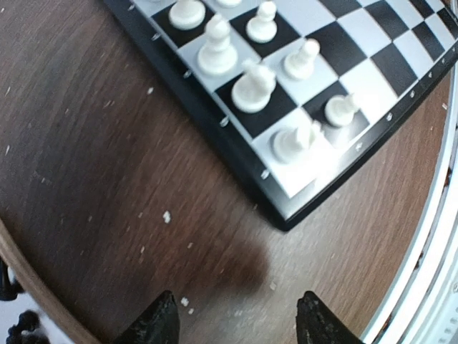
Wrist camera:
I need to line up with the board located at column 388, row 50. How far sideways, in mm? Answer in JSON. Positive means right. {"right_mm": 100}
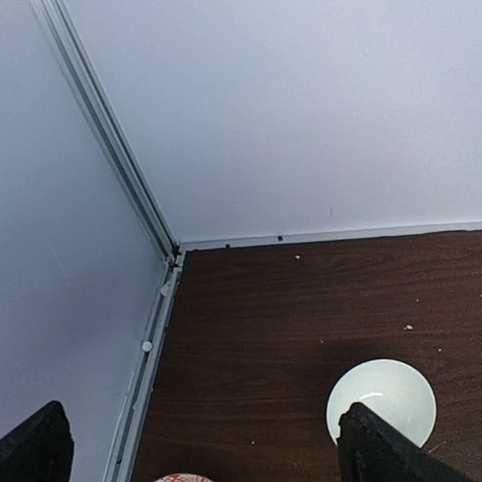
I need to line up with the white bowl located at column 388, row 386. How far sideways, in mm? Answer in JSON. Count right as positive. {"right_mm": 208}
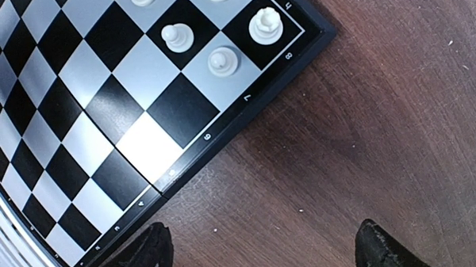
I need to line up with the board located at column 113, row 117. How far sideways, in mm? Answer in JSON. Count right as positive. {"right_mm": -89}
